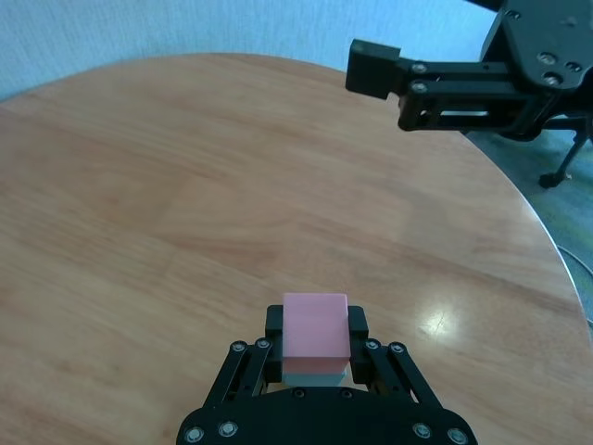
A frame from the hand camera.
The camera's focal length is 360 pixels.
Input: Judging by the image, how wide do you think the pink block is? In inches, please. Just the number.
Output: 1.1
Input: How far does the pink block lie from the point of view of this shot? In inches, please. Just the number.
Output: 6.1
